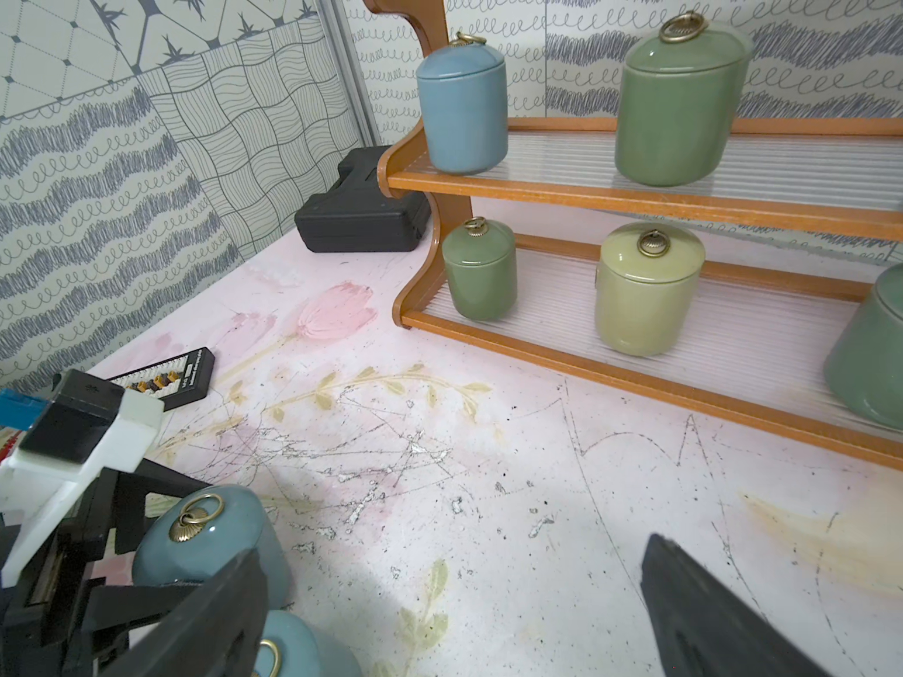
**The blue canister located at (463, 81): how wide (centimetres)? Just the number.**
7

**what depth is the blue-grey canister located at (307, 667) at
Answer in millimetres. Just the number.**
196

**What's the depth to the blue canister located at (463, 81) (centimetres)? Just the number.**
30

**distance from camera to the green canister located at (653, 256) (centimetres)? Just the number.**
31

